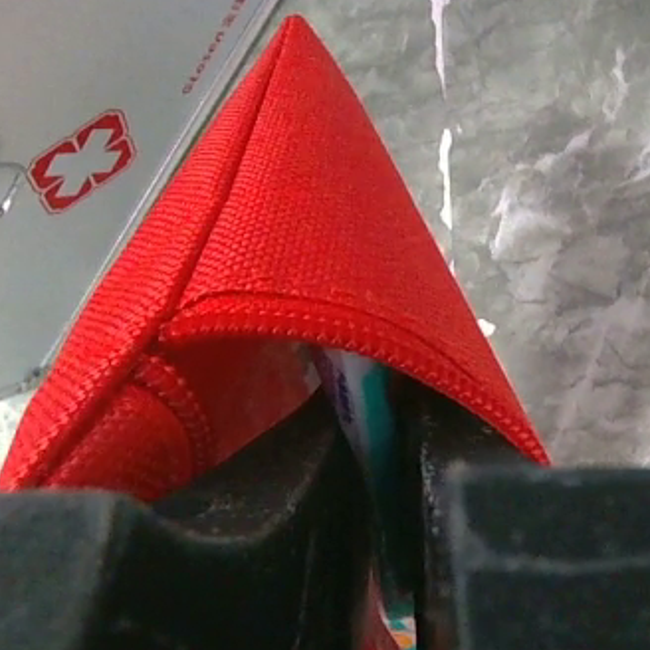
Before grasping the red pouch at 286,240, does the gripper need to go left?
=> yes
